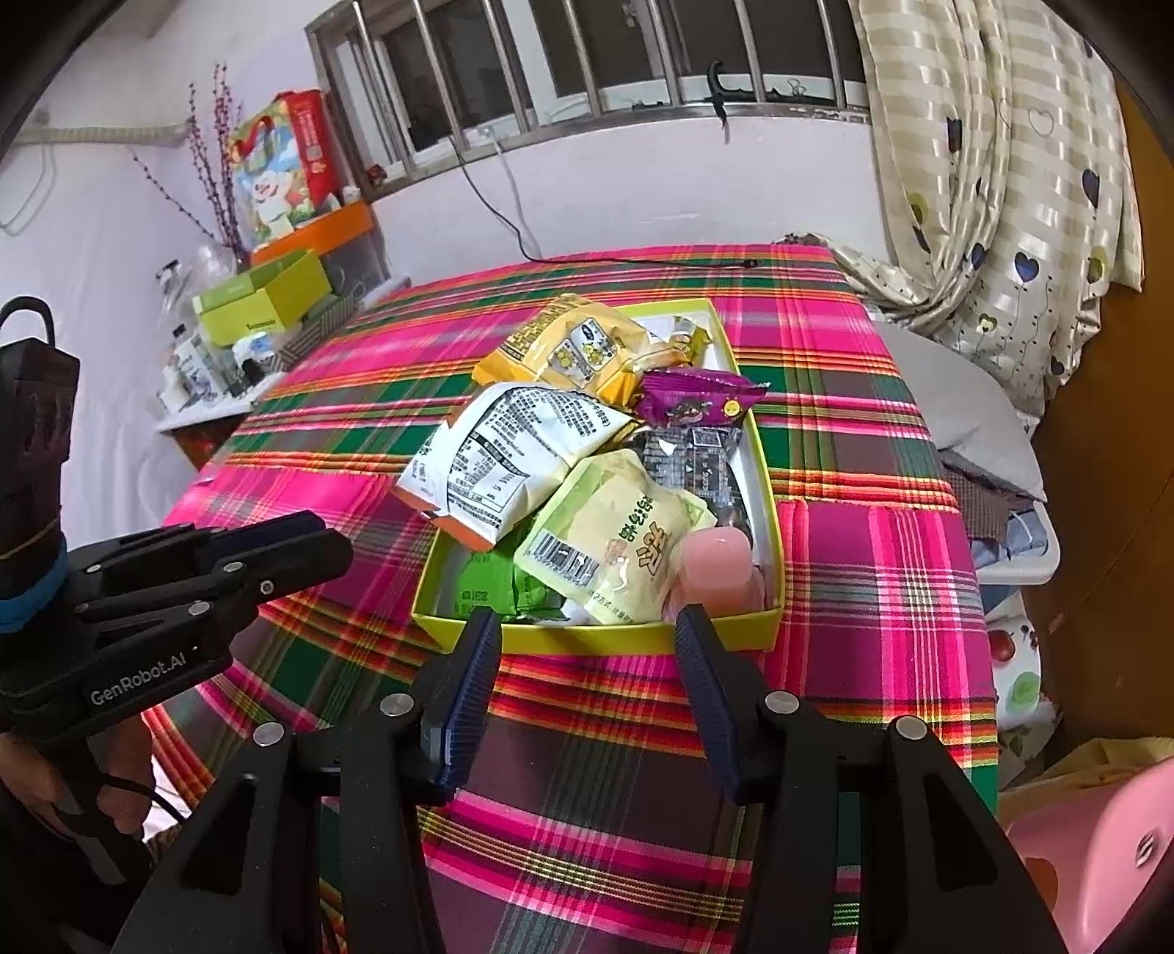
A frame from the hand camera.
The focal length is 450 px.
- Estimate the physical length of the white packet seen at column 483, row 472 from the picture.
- 8.4 cm.
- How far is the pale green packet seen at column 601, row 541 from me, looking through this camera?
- 17.8 cm.
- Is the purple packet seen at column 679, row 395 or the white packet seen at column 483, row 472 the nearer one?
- The white packet.
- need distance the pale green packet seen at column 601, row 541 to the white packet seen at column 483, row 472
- 5.5 cm.
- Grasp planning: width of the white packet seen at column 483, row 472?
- 5.5 cm.
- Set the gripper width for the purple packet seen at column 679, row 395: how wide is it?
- 2.8 cm.
